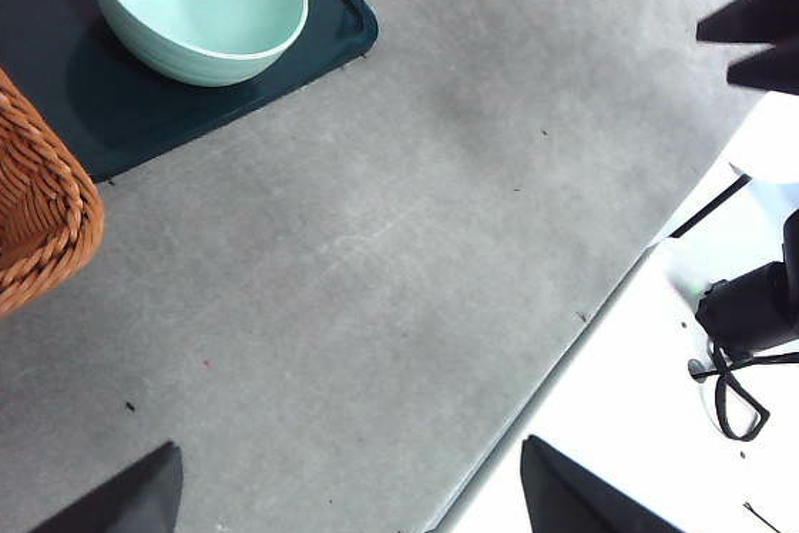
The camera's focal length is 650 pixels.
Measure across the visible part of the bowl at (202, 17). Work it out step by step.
Physical size: about 10.9 cm
Edge pixels: (107, 22), (305, 22)
Apparent size = 305 - 107 = 198 px
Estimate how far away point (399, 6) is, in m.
0.510
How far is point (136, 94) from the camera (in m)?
0.373
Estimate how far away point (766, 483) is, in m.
0.494
